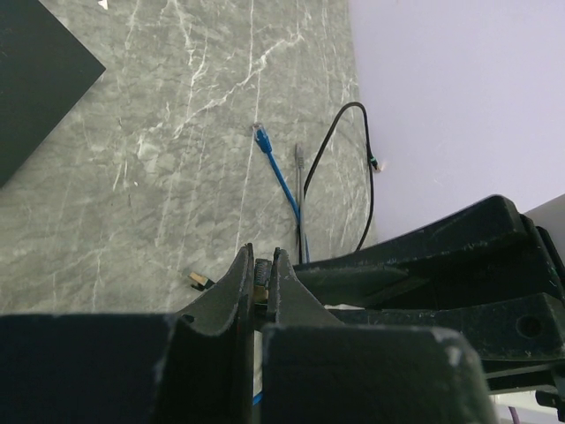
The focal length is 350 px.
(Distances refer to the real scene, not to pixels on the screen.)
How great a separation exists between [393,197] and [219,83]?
0.520 m

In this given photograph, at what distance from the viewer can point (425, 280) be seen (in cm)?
16.5

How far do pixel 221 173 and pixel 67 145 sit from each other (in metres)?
0.165

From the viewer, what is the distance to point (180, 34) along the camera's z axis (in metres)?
0.368

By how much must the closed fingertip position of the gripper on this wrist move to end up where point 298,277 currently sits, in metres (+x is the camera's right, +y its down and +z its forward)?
(0.014, 0.012, 0.014)

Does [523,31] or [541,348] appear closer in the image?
[541,348]

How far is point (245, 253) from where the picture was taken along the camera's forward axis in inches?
5.22

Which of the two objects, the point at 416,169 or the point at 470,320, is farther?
the point at 416,169

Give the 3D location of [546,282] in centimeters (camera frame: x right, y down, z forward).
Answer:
(10.1, 2.6, 13.1)

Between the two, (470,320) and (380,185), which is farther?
(380,185)

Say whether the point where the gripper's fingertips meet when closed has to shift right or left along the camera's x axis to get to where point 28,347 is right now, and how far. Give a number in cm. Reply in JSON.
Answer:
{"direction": "left", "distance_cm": 1.8}

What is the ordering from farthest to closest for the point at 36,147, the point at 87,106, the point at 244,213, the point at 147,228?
the point at 244,213
the point at 147,228
the point at 87,106
the point at 36,147

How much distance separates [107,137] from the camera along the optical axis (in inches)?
11.46

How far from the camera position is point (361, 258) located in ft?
0.529

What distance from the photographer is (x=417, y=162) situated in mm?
758

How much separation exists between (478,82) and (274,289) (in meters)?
0.759

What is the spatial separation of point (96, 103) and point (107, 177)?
0.063m

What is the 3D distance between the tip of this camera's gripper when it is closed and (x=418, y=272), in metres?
0.070

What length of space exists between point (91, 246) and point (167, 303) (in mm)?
89

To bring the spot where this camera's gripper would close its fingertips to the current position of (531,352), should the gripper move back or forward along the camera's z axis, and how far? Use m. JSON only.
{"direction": "back", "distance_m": 0.034}

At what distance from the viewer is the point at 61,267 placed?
25.3cm

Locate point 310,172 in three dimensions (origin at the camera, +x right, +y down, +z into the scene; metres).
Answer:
(0.047, -0.068, 0.566)

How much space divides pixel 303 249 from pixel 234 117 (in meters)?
0.216

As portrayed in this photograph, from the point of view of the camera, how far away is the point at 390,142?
2.592 ft

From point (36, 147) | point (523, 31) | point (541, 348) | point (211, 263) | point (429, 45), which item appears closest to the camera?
point (541, 348)

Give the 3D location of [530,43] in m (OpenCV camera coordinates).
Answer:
(0.458, -0.313, 0.629)

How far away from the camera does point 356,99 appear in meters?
0.771
